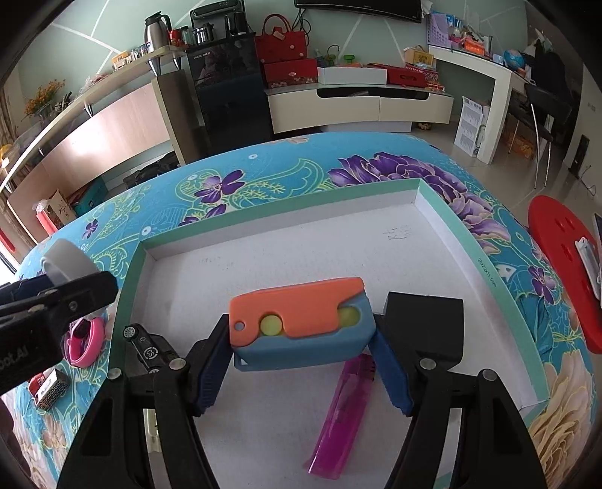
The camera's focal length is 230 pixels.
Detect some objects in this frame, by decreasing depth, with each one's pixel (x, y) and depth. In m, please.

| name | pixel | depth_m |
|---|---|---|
| white cardboard box lid | [261, 428] | 0.112 |
| pink lighter | [332, 449] | 0.093 |

